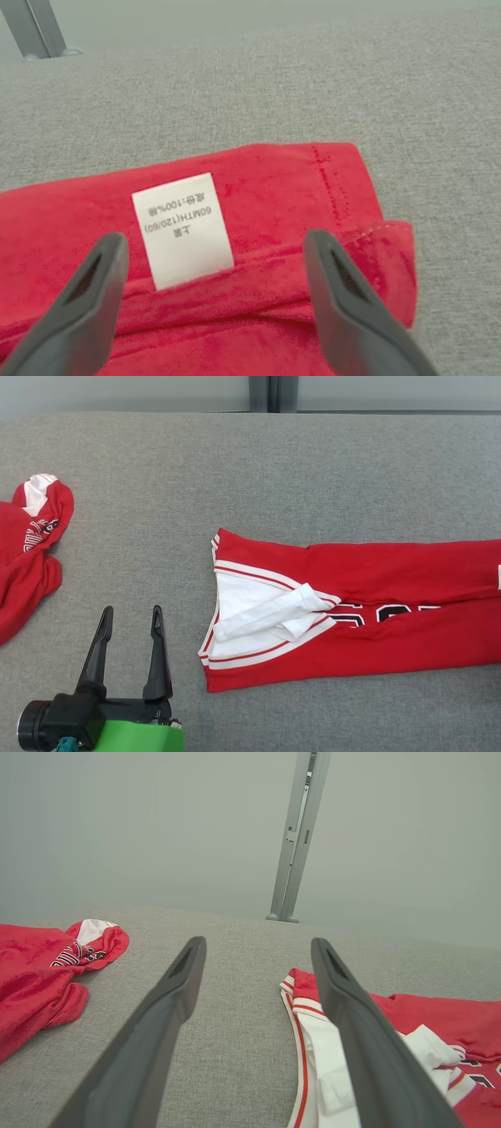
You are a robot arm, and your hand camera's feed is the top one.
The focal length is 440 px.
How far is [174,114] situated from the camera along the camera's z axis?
260 mm

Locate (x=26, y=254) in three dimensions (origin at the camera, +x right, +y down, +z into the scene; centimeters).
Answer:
(-8.8, 2.6, 16.6)

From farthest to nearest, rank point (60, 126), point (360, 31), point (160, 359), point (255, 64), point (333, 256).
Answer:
1. point (360, 31)
2. point (255, 64)
3. point (60, 126)
4. point (160, 359)
5. point (333, 256)

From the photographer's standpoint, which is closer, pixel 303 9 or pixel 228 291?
pixel 228 291

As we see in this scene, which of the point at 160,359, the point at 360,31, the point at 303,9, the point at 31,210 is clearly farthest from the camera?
the point at 303,9

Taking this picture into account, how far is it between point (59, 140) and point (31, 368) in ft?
0.68

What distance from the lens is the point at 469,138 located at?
23.1 cm

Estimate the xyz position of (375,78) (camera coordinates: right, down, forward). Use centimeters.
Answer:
(7.5, -6.5, 28.0)

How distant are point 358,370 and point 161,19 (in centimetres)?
66.2

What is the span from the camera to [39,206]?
0.17 metres

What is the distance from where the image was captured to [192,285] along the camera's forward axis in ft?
0.48

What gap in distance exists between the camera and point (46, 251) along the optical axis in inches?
6.57

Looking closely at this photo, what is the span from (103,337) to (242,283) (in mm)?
74

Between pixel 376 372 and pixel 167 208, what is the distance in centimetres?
8.6

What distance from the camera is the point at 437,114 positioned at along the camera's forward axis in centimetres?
24.7

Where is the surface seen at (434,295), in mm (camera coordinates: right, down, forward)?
(66, 39, 166)

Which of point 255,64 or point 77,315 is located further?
point 255,64

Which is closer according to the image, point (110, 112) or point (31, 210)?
point (31, 210)

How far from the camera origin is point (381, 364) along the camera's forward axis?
72 mm

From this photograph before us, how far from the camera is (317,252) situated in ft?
0.32

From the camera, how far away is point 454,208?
0.20m

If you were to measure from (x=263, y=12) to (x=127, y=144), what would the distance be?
0.49 m

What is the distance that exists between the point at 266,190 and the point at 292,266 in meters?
0.04
